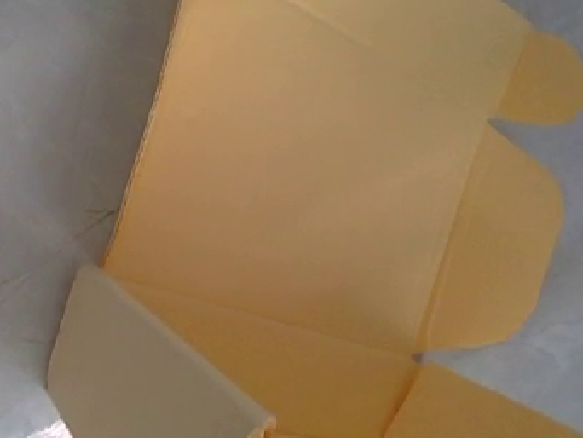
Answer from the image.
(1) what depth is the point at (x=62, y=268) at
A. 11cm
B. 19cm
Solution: B. 19cm
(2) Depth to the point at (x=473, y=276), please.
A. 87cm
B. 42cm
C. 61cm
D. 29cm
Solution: D. 29cm
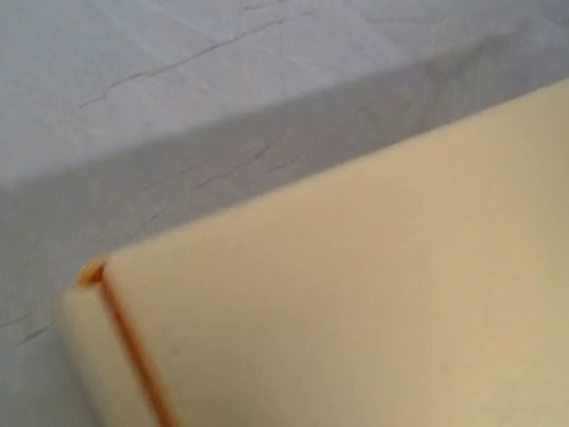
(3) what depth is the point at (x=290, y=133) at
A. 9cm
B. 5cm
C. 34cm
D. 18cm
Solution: D. 18cm
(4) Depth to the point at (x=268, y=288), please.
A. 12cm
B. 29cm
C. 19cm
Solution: A. 12cm
